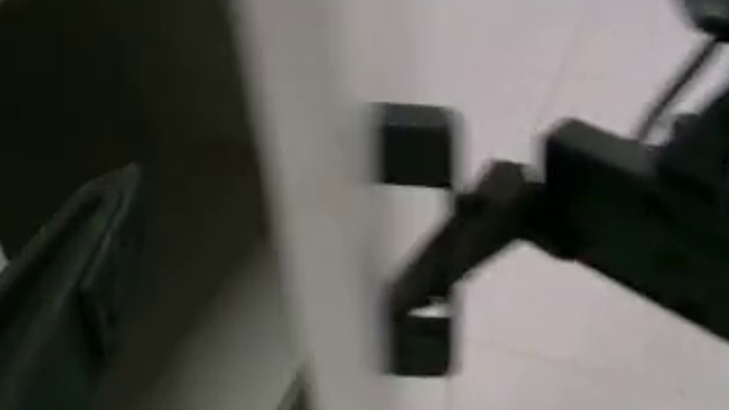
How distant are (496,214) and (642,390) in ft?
2.584

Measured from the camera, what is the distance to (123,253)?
117mm

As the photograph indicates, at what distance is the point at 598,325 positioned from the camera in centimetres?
102.7

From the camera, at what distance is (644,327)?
102.1cm

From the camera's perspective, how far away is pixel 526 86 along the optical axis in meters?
1.434

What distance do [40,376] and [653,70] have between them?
4.960 feet

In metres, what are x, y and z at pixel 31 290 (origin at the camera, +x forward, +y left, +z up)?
(0.100, 0.043, -0.011)

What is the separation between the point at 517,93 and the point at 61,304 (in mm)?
1382

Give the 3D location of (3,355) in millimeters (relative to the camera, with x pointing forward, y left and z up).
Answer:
(90, 43, -18)

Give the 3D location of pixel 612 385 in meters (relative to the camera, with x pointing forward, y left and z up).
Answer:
(0.950, -0.317, -0.231)

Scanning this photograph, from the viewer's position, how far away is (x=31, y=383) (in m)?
0.086

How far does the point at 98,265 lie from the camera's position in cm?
10.6

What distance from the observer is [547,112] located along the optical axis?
1380 mm

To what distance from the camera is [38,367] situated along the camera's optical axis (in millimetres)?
88

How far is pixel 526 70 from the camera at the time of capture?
57.68 inches
